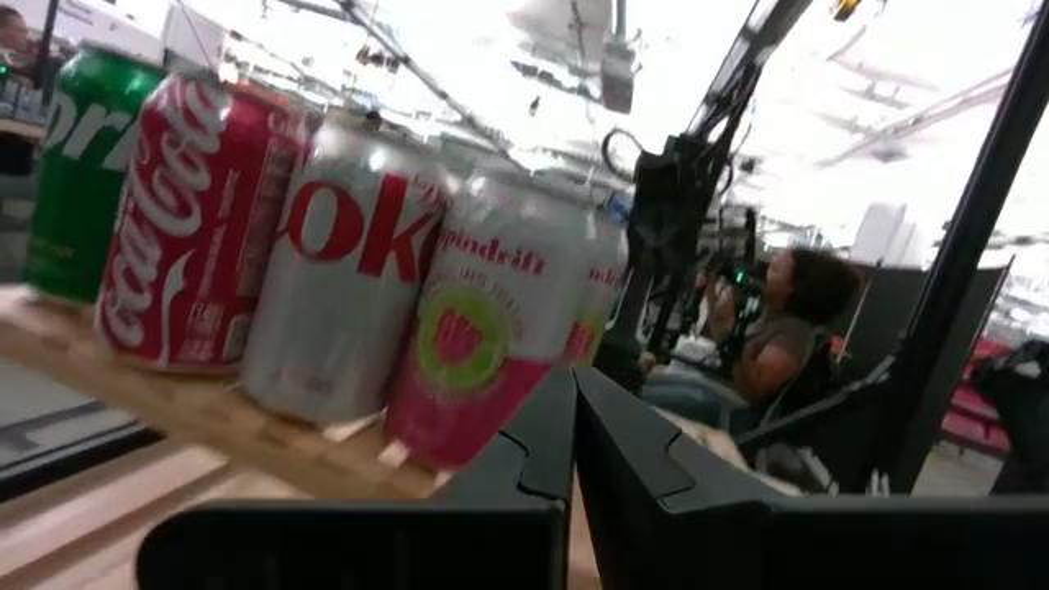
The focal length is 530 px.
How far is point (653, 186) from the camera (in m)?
0.554
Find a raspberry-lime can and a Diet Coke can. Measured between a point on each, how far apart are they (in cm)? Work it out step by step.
Raspberry-lime can: at (497, 310), depth ≈ 20.1 cm
Diet Coke can: at (372, 187), depth ≈ 19.9 cm
Offset in the image plane ≈ 6.6 cm
Depth offset = 20.1 - 19.9 = 0.2 cm
Straight-line distance = sqrt(offset in the image plane^2 + depth offset^2) = sqrt(6.6^2 + 0.2^2) = 6.6 cm
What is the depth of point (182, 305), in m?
0.212
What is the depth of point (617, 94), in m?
4.848
